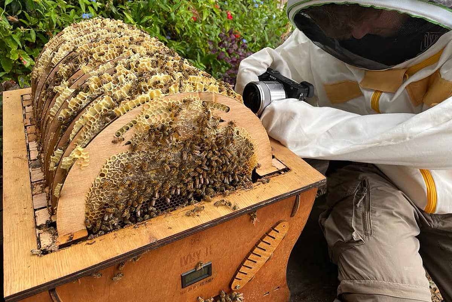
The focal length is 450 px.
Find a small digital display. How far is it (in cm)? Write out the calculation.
Location: (196, 275)
Endpoints: (181, 282), (211, 267)
Size in the image = sqrt((211 - 181)^2 + (282 - 267)^2) = 34 px
Real size ≈ 4.9 cm
Distance from the camera = focal length * real size / size in the image = 450 * 4.9 / 34 = 64.9 cm
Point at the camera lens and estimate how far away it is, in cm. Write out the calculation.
Location: (262, 95)
Endpoints: (243, 102), (283, 87)
Size in the image = sqrt((283 - 243)^2 + (102 - 87)^2) = 43 px
Real size ≈ 7.5 cm
Distance from the camera = focal length * real size / size in the image = 450 * 7.5 / 43 = 78.5 cm
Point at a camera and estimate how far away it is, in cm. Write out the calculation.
Location: (274, 90)
Endpoints: (242, 96), (312, 84)
Size in the image = sqrt((312 - 242)^2 + (96 - 84)^2) = 71 px
Real size ≈ 12.5 cm
Distance from the camera = focal length * real size / size in the image = 450 * 12.5 / 71 = 79.2 cm
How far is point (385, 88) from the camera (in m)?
0.79
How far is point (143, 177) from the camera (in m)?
0.60
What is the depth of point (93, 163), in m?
0.56
